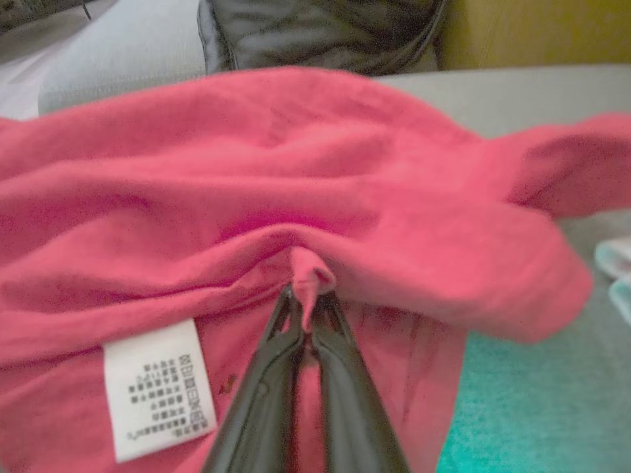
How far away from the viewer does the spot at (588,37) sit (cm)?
33.8 centimeters
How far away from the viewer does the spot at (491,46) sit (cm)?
37.1 centimeters
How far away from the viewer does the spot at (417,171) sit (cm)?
14.1 centimeters
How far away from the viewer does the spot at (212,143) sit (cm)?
15.2 centimeters
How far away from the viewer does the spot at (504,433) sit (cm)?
9.4 centimeters
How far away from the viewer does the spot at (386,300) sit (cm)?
9.7 centimeters
